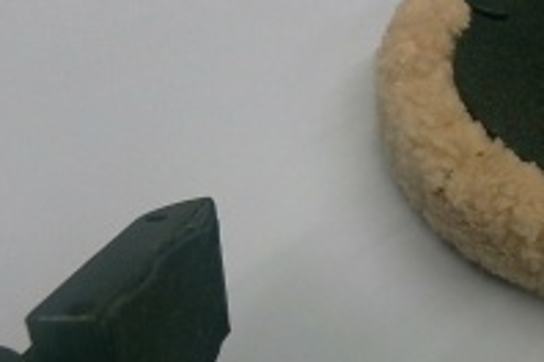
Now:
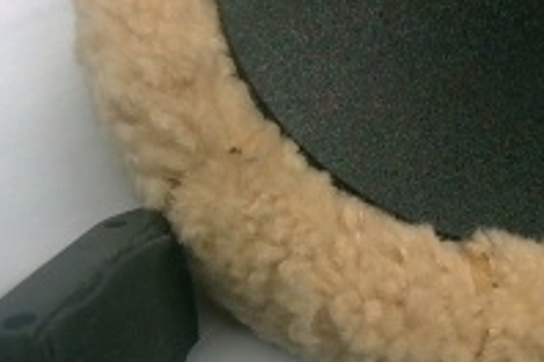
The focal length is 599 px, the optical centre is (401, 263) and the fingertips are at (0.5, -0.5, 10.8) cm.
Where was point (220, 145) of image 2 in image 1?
[471, 152]
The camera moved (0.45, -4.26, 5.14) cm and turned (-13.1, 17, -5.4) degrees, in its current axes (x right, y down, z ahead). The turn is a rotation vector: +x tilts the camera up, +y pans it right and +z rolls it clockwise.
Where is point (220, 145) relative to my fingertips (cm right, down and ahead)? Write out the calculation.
Same point in image 1: (471, 152)
Lens distortion: small
Without the rotation = (471, 152) rotated by (13.1, -17, 5.4) degrees = (308, -2)
Parallax in y = -2 - 145 = -147 px
Pixels from centre = -2 - 263 = -265 px
Depth = (focal length · move down - pixels from centre · move ahead) / parallax = (599 · (-4.26) - (-265) · 5.14) / (-147) = (-2551.74 - (-1362.1)) / (-147) = -1189.64 / (-147) = 8.1 cm
Right of the camera = (x - centre x) · depth / focal length = (220 - 401) · 8.1 / 599 = -2.4 cm
Down from the camera = (y - centre y) · depth / focal length = (145 - 263) · 8.1 / 599 = -1.6 cm
Offset = (right, down, depth) - fingertips = (-2.4, -1.6, 8.1) - (0.5, -0.5, 10.8) = (-2.9, -1.1, -2.7) cm
Between the fingers? no
